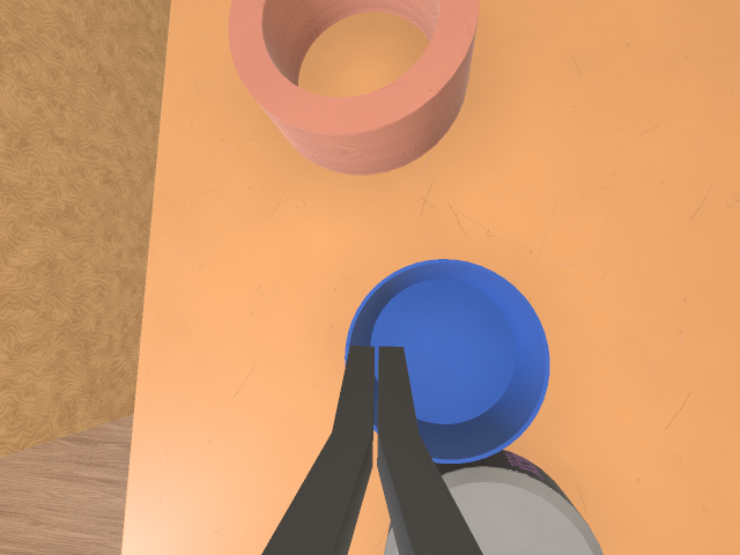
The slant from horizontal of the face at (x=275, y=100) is 0 deg.
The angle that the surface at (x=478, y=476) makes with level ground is 43 deg.
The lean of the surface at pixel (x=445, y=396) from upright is 90 deg.
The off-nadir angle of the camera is 10 deg.
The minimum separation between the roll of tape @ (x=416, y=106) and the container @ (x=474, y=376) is 2.2 inches.
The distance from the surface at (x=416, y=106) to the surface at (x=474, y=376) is 4.8 inches.
